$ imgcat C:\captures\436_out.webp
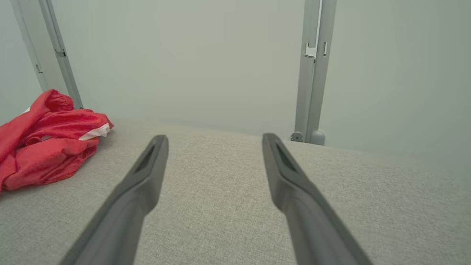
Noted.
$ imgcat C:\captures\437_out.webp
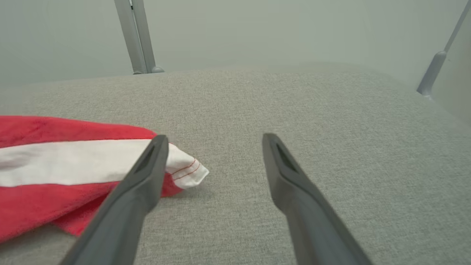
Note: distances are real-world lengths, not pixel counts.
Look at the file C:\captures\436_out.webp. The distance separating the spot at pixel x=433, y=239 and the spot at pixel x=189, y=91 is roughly 71.2 cm.
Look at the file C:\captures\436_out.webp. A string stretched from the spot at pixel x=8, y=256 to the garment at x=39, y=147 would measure 15.8 cm.
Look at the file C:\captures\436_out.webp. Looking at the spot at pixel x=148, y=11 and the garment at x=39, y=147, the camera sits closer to the garment at x=39, y=147.
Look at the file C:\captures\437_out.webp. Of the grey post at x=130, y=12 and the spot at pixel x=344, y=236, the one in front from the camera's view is the spot at pixel x=344, y=236.
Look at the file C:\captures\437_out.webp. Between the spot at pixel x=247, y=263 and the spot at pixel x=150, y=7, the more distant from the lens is the spot at pixel x=150, y=7.
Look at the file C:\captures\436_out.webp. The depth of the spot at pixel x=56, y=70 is 91.9 cm.
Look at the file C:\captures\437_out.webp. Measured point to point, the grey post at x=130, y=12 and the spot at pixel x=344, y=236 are 70.1 cm apart.
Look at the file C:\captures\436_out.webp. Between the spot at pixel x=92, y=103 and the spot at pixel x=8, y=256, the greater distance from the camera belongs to the spot at pixel x=92, y=103.
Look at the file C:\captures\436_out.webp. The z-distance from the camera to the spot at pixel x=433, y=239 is 26.2 cm.
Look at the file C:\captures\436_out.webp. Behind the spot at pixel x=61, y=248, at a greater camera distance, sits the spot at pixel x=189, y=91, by 57.5 cm.
